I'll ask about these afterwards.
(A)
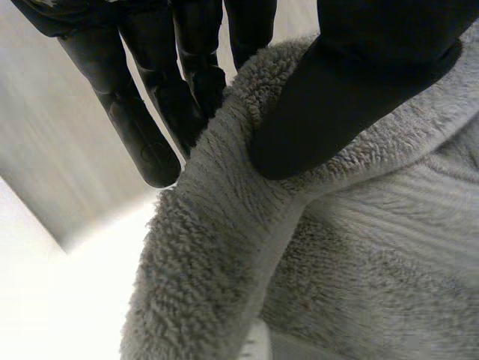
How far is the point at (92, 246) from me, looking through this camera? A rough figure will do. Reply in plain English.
Somewhere near 57 centimetres.
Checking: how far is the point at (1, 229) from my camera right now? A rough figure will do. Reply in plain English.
About 50 centimetres from the camera.
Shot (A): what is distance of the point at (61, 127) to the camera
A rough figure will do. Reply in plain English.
Maybe 62 centimetres.
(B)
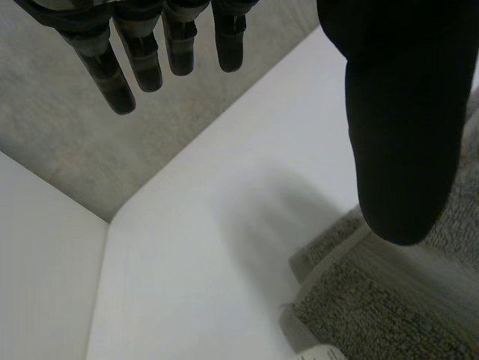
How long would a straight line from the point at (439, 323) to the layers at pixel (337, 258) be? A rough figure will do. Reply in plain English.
7 centimetres or so.
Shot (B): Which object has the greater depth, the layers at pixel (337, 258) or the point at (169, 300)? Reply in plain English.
The point at (169, 300), by depth.
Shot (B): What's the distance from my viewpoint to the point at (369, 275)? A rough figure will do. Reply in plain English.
About 19 centimetres from the camera.
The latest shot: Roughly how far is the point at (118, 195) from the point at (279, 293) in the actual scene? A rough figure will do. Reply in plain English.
Looks like 49 centimetres.
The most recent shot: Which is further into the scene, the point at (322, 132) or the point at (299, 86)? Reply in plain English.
That would be the point at (299, 86).
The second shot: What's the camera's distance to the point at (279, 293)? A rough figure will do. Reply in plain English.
The depth is 23 centimetres.
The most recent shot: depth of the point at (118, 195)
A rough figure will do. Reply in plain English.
Around 61 centimetres.
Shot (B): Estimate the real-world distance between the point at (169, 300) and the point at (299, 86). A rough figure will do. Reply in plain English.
Somewhere around 35 centimetres.
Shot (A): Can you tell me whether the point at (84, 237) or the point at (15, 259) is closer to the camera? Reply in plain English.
Going with the point at (15, 259).
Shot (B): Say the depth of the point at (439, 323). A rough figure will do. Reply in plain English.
Approximately 15 centimetres.
